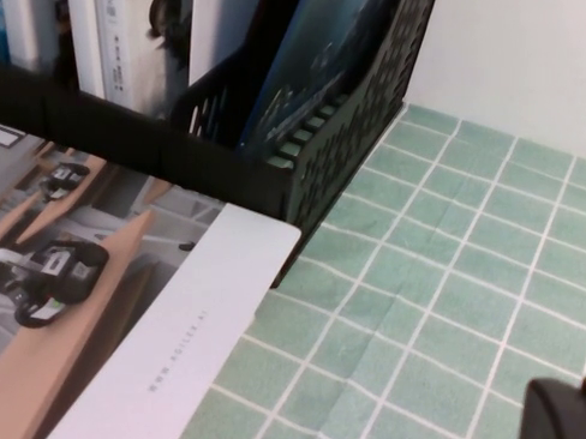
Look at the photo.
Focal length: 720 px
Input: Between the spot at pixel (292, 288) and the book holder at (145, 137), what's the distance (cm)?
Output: My estimate is 12.6 cm.
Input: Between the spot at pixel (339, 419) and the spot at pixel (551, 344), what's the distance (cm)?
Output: My estimate is 14.6 cm.
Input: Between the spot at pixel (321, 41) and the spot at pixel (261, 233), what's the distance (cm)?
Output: My estimate is 13.0 cm.
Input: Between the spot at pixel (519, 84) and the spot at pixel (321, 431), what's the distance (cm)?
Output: My estimate is 33.4 cm.
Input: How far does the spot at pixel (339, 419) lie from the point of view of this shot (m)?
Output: I'd estimate 0.379 m.
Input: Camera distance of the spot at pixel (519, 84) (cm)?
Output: Depth: 57.2 cm.
